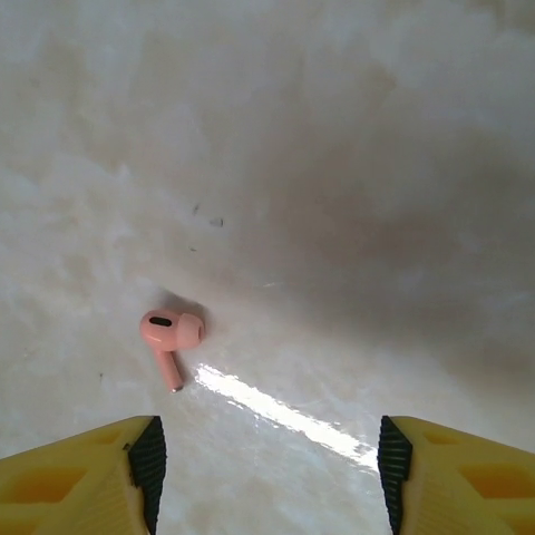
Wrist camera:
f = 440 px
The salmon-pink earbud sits 16 centimeters from the camera.
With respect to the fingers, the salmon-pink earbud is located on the left.
